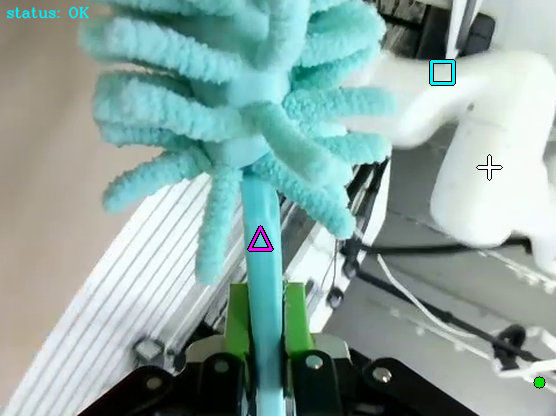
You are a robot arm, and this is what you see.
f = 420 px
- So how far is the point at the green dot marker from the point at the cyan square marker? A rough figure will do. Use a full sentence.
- From the point at the green dot marker to the point at the cyan square marker it is 2480 millimeters.
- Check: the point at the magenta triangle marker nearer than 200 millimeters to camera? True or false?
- True
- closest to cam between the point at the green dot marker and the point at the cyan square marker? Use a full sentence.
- Comparing the point at the green dot marker with the point at the cyan square marker, the nearer to the camera is the point at the cyan square marker.
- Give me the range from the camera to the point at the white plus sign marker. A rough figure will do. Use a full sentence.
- The distance between the lens and the point at the white plus sign marker is 423 millimeters.
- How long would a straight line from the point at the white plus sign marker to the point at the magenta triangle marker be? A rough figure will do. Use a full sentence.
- The segment joining the point at the white plus sign marker and the point at the magenta triangle marker has a length of 394 millimeters.
